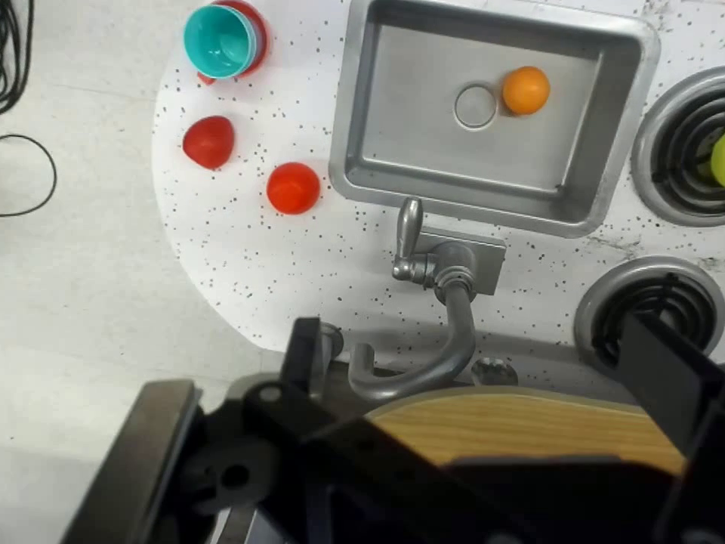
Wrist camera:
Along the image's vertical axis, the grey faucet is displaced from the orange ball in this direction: down.
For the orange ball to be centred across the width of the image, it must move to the left.
